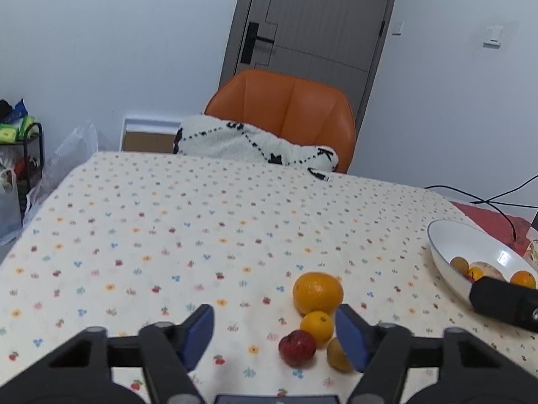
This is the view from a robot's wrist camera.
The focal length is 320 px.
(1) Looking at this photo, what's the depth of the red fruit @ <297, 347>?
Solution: 19.1 centimetres
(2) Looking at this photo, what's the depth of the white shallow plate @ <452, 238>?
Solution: 39.0 centimetres
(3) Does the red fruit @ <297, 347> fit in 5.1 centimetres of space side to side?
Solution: Yep
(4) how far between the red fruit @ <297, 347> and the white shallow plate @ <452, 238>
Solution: 31.3 centimetres
